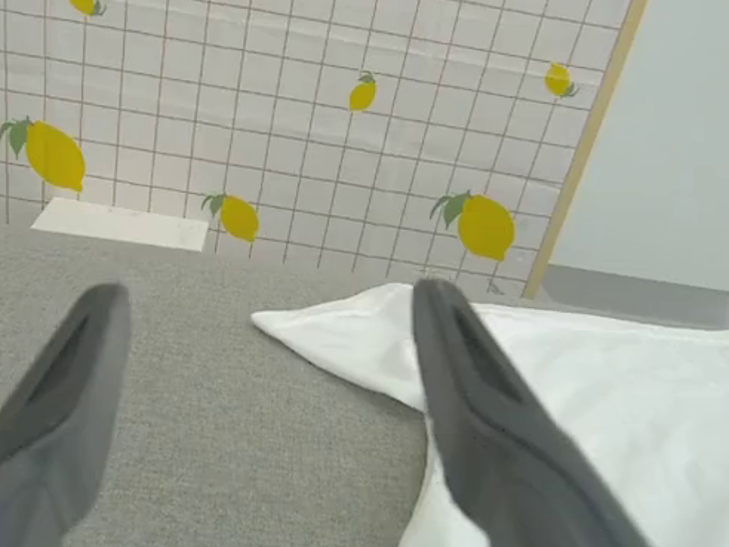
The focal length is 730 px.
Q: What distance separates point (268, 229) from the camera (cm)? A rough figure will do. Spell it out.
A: one hundred three centimetres
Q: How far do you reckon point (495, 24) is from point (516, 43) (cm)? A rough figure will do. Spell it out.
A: four centimetres
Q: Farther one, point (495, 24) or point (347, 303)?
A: point (495, 24)
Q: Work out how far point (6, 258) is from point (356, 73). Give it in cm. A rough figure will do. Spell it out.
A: sixty centimetres
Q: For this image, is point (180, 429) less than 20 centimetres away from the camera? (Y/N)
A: N
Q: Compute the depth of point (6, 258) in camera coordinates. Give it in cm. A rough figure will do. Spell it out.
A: forty-two centimetres
